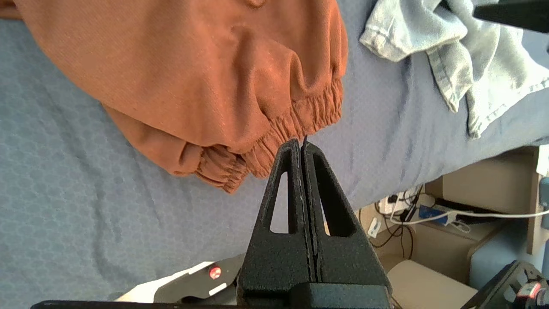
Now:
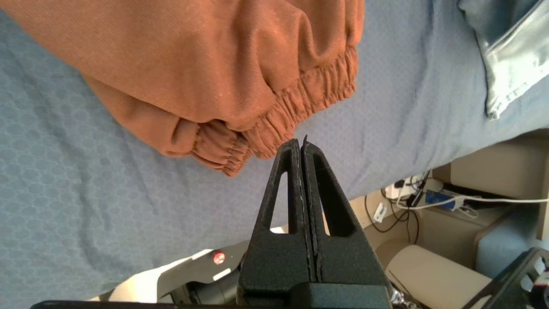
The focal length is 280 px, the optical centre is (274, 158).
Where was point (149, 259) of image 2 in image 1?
[153, 270]
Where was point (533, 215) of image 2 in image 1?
[523, 230]
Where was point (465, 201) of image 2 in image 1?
[457, 216]
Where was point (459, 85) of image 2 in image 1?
[440, 107]
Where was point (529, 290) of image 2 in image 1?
[512, 301]
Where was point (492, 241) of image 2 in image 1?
[484, 256]
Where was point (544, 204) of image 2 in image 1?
[532, 219]
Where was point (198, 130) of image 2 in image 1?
[202, 153]
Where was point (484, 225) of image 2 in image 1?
[476, 240]
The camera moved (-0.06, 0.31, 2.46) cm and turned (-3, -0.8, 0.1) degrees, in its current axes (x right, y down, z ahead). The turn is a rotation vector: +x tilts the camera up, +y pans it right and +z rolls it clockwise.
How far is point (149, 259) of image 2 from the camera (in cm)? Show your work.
Same point in image 1: (153, 270)
Lens distortion: small
Without the rotation = (153, 270) rotated by (3, 0.8, -0.1) degrees = (160, 253)
Shift in x = 160 − 149 = 11 px
Pixels from centre = 160 − 274 = -114 px
Depth = (focal length × move right − pixels from centre × move ahead) / shift = (280 × (-0.06) − (-114) × 2.46) / 11 = (-16.8 − (-280.44)) / 11 = 263.64 / 11 = 24.0 cm
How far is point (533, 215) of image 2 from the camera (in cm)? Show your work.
Same point in image 1: (523, 230)
Lens distortion: small
Without the rotation = (523, 230) rotated by (3, 0.8, -0.1) degrees = (527, 215)
Shift in x = 527 − 533 = -6 px, too small to triangulate
Estimated depth ≈ 110.3 cm
